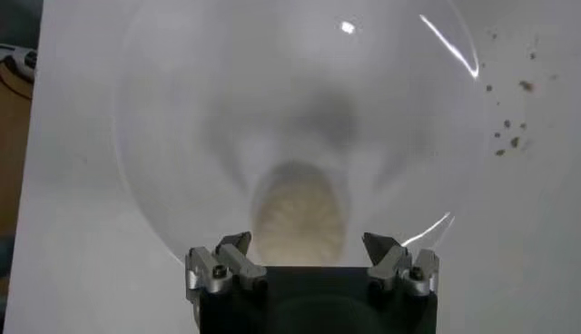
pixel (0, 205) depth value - 36.7 inches
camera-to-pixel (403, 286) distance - 6.0 inches
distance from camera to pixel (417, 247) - 11.4 inches
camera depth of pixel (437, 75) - 10.9 inches
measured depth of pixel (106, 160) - 10.3 inches
